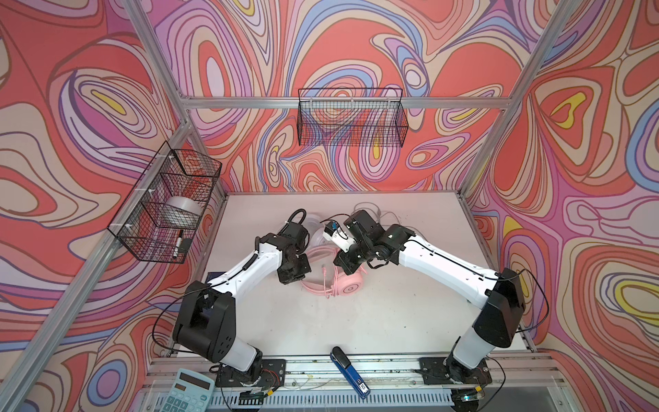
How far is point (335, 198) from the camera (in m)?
1.285
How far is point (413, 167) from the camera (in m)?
1.191
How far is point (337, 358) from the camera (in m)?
0.724
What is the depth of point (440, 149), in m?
1.123
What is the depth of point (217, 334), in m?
0.428
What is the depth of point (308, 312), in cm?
86.0
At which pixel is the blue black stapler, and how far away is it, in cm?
(338, 356), 72.9 cm
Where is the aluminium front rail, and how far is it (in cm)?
(302, 379), 73.6 cm
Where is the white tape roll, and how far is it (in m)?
(183, 212), 0.706 m
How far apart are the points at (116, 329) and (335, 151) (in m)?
0.941
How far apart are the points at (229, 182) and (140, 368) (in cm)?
78.7
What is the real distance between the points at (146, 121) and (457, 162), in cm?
122.7
